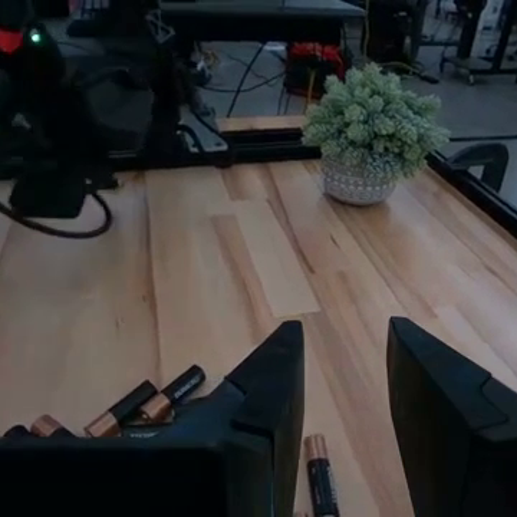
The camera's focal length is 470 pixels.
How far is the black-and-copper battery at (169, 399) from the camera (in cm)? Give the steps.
True size ≈ 5.1 cm
Opposite edges: (141, 423), (203, 372)
Size in the image = √((203 - 141)² + (423 - 372)²) = 80 px
Depth = focal length · true size / size in the image = 470 · 5.1 / 80 = 30.0 cm
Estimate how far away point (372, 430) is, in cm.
30.5
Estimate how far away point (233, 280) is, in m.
0.42
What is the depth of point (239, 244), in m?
0.47
